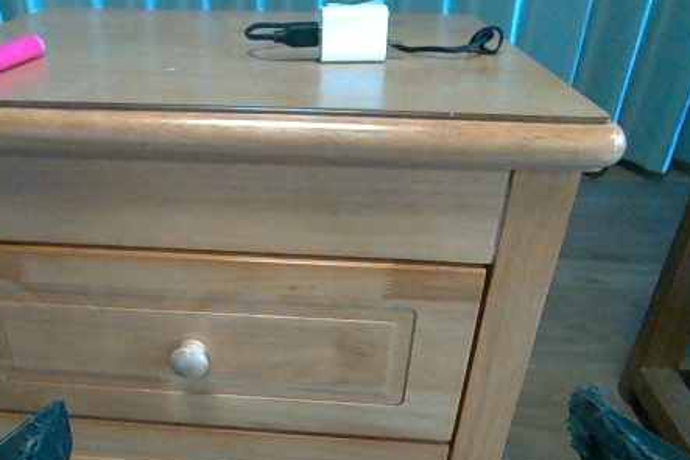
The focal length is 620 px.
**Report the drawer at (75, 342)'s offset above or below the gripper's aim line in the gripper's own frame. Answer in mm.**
190 millimetres down

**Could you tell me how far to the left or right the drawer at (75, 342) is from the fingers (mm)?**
142 millimetres to the left

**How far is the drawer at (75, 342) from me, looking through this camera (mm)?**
440 millimetres

